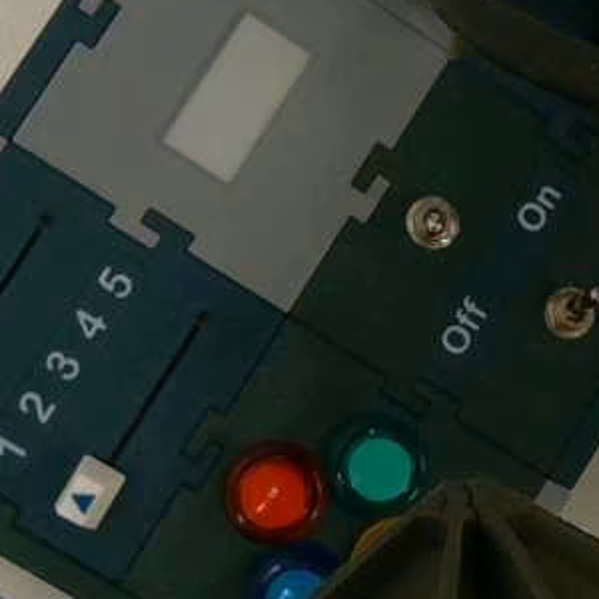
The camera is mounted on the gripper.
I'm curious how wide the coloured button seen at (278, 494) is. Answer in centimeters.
3.1 cm
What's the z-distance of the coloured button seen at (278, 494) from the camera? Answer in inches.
10.4 in
